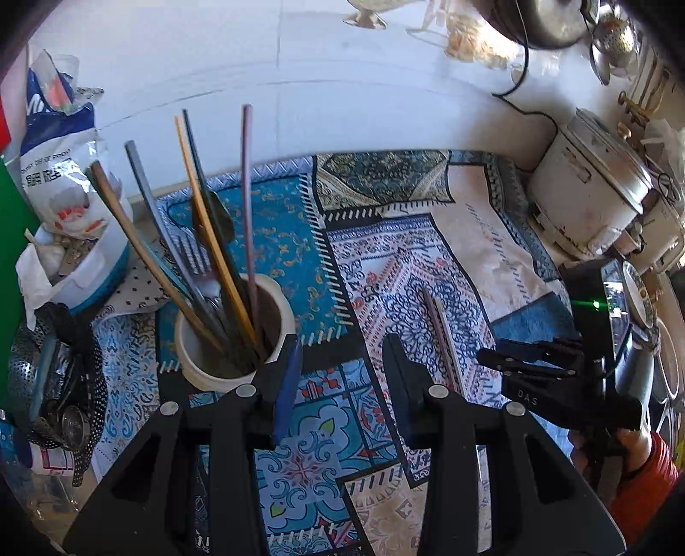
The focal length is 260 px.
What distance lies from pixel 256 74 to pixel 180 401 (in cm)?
36.8

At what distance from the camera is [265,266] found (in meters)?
0.307

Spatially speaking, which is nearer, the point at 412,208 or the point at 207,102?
the point at 207,102

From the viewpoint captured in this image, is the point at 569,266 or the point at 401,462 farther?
the point at 569,266

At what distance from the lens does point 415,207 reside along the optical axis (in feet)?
1.270

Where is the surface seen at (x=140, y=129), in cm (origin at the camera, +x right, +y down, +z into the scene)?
(-25.4, -18.4, 21.7)

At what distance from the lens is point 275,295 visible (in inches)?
7.43

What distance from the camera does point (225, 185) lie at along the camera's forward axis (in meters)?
0.322

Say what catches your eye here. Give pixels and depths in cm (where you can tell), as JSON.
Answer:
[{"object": "white rice cooker", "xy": [595, 193]}, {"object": "plastic bag", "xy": [64, 214]}, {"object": "green board", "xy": [13, 223]}, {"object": "fork", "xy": [193, 252]}, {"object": "white cup", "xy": [233, 338], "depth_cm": 20.0}, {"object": "perforated metal strainer", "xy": [56, 368]}]

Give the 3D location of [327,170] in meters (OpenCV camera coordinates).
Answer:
(-0.023, -0.153, 0.362)

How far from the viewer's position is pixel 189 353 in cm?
15.9

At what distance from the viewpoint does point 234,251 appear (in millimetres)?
312

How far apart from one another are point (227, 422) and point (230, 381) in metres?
0.101

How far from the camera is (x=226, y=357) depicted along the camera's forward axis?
201 millimetres

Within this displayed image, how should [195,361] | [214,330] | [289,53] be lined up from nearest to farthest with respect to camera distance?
[195,361] → [214,330] → [289,53]

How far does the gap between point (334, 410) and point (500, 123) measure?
523mm

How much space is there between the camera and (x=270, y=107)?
0.270 metres

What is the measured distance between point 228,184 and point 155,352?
237mm
